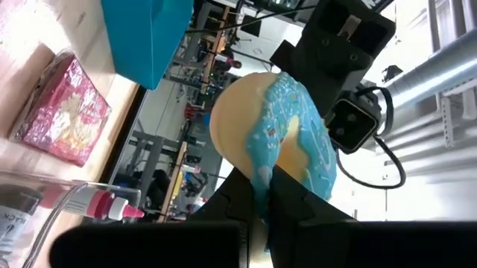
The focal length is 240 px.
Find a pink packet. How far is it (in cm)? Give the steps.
Location: (61, 112)
Opposite edges: (48, 152), (91, 81)
Span in the image = √((91 - 48)² + (152 - 81)²) = 83 px
True span ≈ 9.6 cm
Distance from the camera = focal length × true span / span in the image = 240 × 9.6 / 83 = 27.8 cm
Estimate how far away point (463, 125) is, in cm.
203.3
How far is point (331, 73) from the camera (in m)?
0.19
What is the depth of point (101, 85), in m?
0.38
